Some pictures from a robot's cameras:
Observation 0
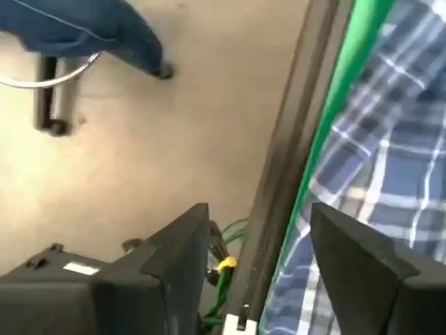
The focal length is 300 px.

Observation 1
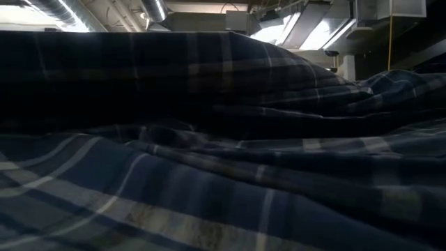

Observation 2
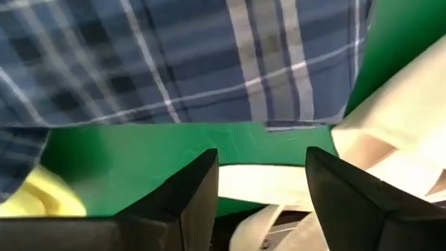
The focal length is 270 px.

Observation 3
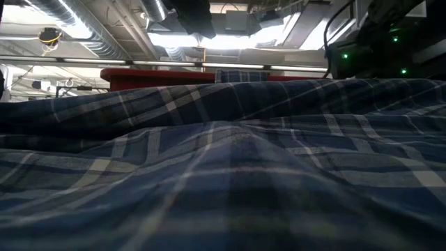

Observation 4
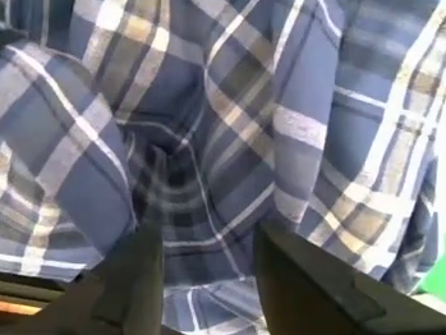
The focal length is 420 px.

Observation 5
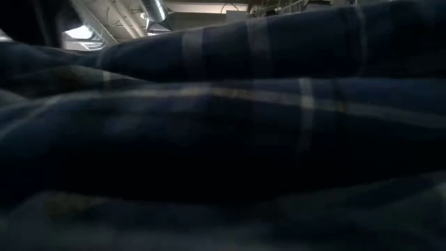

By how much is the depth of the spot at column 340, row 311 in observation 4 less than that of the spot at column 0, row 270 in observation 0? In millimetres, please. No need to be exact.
1029 millimeters
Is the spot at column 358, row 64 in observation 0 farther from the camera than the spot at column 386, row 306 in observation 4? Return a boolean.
true
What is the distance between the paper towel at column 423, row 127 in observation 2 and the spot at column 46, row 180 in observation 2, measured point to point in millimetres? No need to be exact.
around 195 millimeters
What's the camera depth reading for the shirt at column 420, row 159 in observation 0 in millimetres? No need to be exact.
around 163 millimeters
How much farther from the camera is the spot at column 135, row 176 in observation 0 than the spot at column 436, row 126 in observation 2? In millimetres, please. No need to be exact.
927 millimeters
